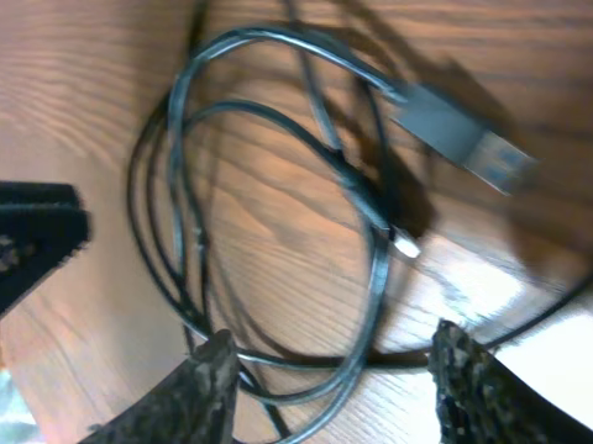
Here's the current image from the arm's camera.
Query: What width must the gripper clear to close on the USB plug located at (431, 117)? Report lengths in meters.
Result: About 0.013 meters.
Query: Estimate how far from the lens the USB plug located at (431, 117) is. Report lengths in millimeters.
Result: About 117 millimeters.
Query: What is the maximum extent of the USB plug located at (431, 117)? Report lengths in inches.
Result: About 1.6 inches.
